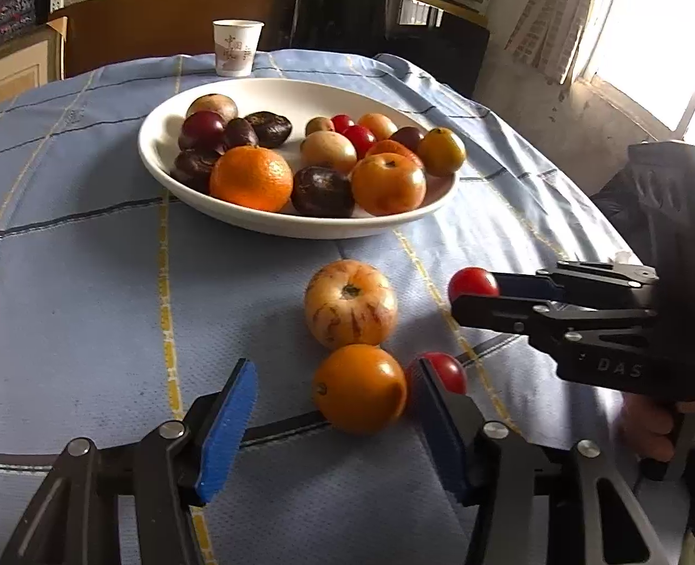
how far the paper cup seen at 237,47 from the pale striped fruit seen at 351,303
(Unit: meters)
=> 0.425 meters
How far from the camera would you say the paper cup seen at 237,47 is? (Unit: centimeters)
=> 36.0 centimeters
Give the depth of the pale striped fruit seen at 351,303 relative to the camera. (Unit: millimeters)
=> 147 millimeters
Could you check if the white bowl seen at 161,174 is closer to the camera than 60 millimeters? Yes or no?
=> No
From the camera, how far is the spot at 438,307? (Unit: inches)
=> 7.9 inches
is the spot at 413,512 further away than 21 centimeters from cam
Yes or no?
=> No
